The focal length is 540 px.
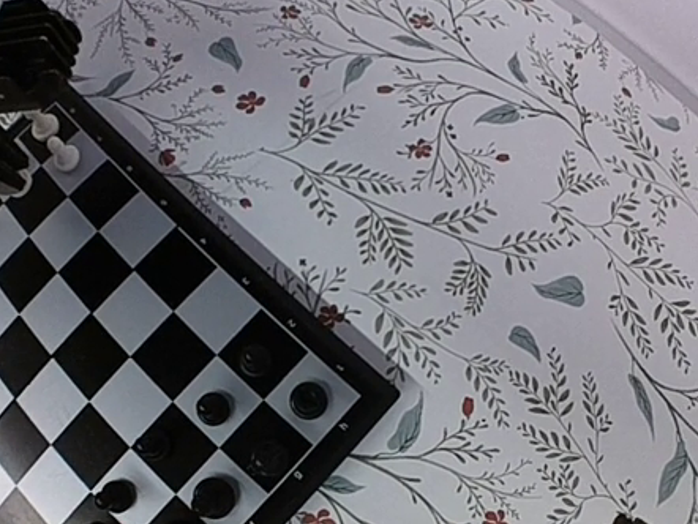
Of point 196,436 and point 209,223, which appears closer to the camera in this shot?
point 196,436

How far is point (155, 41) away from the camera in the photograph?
0.331m

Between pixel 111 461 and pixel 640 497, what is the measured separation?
11.08 inches

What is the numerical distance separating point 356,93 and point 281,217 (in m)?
0.094

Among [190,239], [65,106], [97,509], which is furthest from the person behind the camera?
[65,106]

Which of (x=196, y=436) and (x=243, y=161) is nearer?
(x=196, y=436)

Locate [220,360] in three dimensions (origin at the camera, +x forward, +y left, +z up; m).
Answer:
(0.250, 0.062, -0.047)

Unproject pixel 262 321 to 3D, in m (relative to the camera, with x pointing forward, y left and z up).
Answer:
(0.258, 0.042, -0.028)

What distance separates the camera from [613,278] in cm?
29.2

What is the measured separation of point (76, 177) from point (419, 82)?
215 mm

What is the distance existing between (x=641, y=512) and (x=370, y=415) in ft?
0.551

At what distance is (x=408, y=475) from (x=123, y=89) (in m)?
0.288

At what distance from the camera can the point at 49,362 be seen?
0.800 feet

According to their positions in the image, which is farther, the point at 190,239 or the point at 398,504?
the point at 190,239

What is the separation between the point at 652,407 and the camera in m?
0.267

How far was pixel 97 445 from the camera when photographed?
232 millimetres

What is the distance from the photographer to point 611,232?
30.2 cm

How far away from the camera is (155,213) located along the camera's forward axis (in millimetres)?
273

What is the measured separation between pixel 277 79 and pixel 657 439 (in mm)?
315

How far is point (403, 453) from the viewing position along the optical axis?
0.256 metres

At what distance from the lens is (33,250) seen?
0.863ft

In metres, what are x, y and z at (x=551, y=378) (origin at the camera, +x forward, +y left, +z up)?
(0.271, -0.109, -0.062)

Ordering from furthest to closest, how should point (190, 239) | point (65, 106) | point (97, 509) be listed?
point (65, 106), point (190, 239), point (97, 509)
